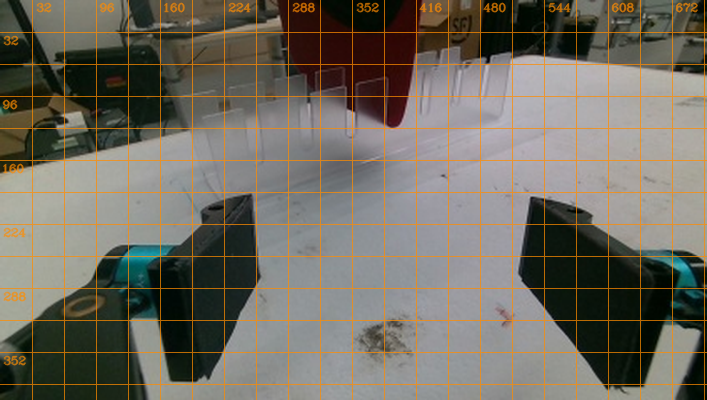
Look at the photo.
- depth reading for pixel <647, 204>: 23.5 centimetres
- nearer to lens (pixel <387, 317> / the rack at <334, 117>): Pixel <387, 317>
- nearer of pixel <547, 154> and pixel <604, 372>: Pixel <604, 372>
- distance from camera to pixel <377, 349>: 15.3 centimetres
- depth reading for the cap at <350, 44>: 27.4 centimetres
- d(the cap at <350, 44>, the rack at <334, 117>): 5.8 centimetres
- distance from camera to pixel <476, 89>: 34.2 centimetres
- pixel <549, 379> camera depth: 13.8 centimetres
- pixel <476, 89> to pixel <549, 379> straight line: 27.2 centimetres
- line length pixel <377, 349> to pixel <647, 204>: 20.9 centimetres
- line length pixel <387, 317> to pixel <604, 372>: 10.3 centimetres
